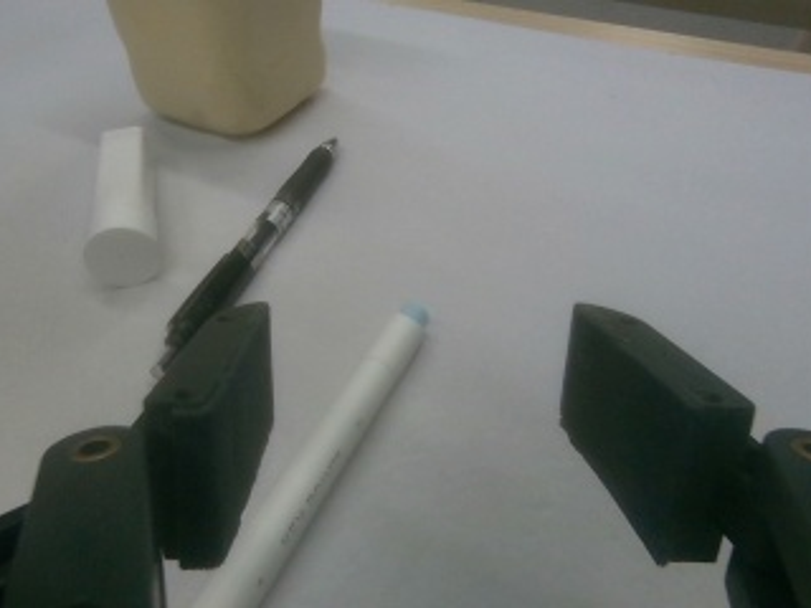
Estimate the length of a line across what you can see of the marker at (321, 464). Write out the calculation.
True size ≈ 1.2 cm
Opposite edges: (301, 451), (337, 475)
Size in the image = √((337 - 301)² + (475 - 451)²) = 43 px
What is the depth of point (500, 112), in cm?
29.8
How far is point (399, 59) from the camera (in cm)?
34.9
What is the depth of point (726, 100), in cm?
30.3
